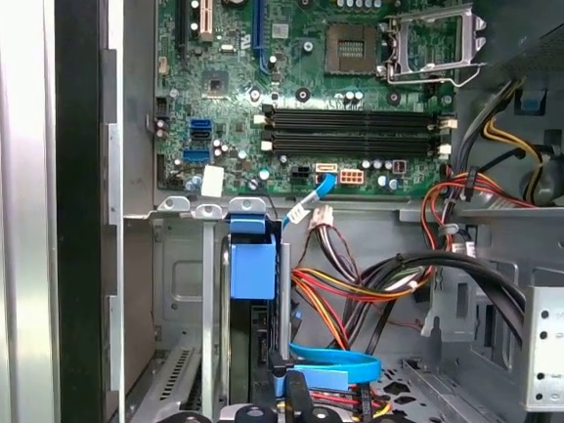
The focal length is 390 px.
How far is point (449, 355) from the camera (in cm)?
32.4
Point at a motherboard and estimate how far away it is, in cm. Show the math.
Location: (276, 92)
Edge pixels: (157, 95), (454, 98)
Span in pixels = sqrt((454 - 157)^2 + (98 - 95)^2) = 297 px
Real span ≈ 24.6 cm
Depth = focal length * real span / span in pixels = 390 * 24.6 / 297 = 32.3 cm
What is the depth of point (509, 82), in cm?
30.7
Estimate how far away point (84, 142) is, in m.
0.165
